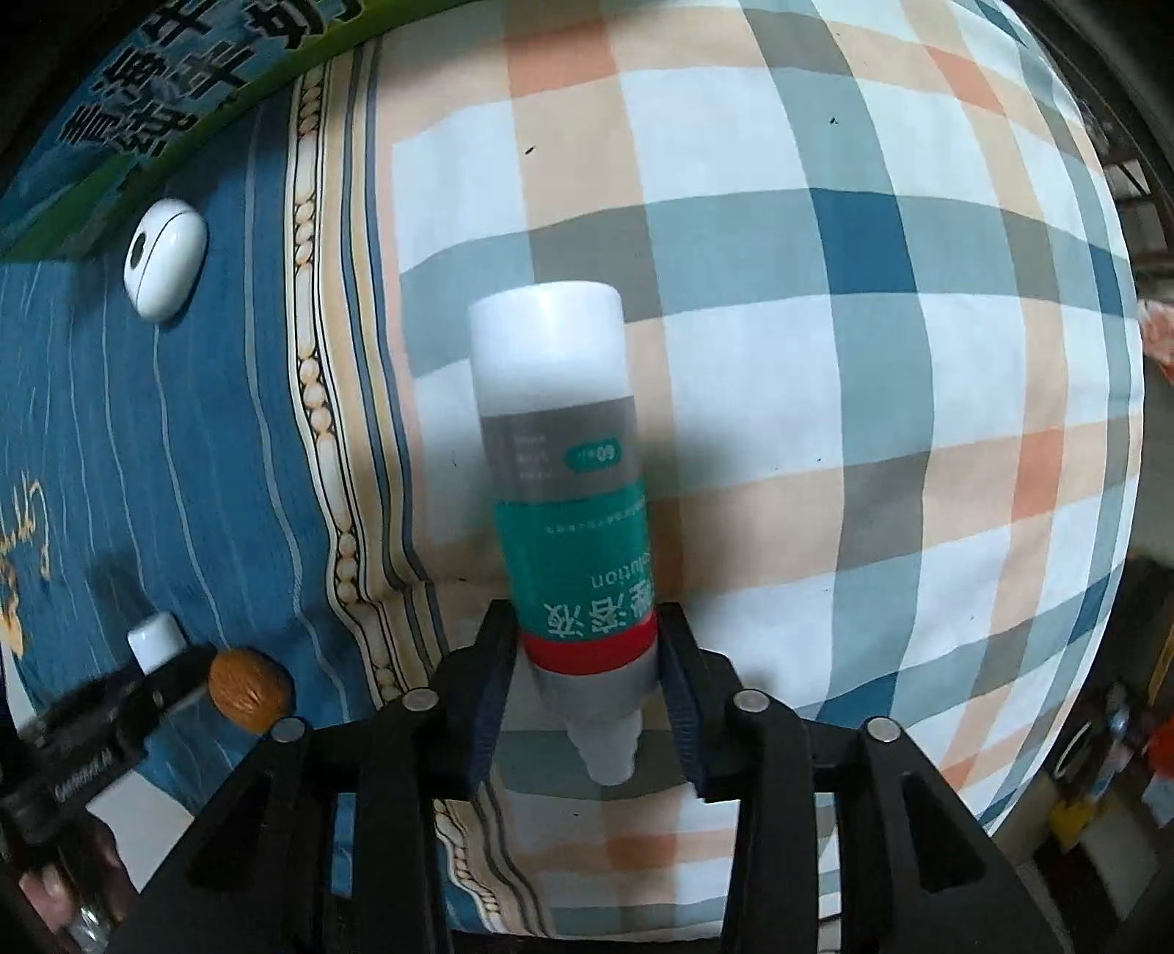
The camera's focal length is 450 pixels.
breadth of the labelled bottle: 31 mm
the labelled bottle distance from viewpoint: 84 mm
depth at the plaid cloth: 91 mm
